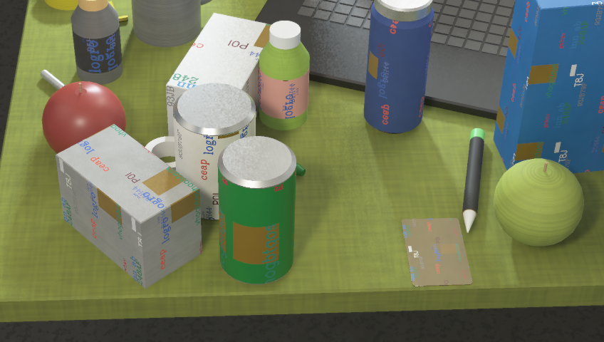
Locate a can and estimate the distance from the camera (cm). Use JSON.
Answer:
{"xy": [256, 209], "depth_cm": 107.2}

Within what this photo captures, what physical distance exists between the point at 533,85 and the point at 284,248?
276mm

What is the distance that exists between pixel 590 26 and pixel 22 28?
1815 millimetres

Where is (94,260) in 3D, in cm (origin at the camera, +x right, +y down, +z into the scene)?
(-18.6, 8.0, 115.4)

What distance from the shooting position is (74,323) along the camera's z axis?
6.936ft

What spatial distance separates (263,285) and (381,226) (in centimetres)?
13.4

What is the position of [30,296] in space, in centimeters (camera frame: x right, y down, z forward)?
(-23.6, 10.9, 112.0)

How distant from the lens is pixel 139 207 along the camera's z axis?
109.1 cm

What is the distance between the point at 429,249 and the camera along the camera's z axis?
1175 mm

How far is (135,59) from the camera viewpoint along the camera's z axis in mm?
1383

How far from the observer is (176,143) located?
115.8cm

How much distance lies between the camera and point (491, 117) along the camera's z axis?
131.8 centimetres

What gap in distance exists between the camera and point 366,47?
1.39 m

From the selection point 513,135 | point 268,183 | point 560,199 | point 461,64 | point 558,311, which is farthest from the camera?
point 558,311

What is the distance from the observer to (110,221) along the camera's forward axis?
112.0 cm

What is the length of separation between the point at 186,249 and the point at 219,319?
100.1 centimetres

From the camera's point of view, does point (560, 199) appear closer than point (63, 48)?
Yes

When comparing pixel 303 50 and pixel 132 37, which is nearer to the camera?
pixel 303 50

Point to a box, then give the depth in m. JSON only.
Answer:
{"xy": [130, 204], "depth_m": 1.093}
